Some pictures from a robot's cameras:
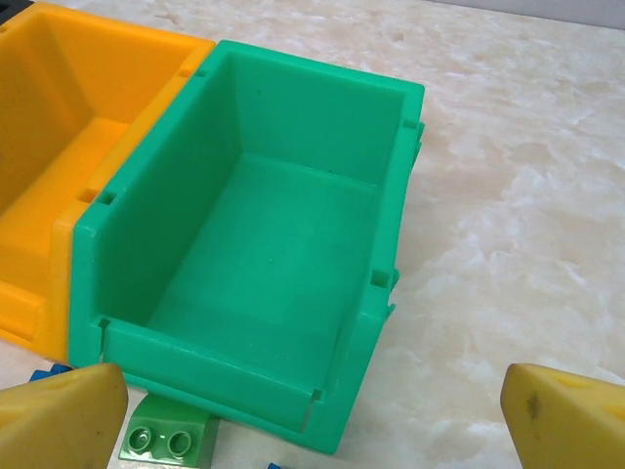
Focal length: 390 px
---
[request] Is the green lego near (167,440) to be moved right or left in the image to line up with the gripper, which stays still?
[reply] right
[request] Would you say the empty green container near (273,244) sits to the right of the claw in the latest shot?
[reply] no
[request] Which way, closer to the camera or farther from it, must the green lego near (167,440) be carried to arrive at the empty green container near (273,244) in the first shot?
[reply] farther
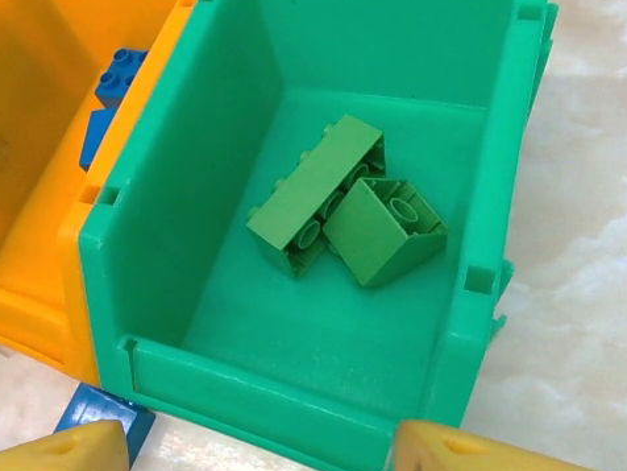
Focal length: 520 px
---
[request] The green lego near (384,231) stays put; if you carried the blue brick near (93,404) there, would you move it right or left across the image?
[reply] right
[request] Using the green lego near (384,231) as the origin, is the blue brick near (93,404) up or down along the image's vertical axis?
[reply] down
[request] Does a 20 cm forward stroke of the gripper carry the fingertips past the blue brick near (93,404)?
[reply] yes
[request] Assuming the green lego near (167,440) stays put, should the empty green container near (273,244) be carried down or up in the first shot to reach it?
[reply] down
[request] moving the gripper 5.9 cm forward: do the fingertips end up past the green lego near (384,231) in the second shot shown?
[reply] no
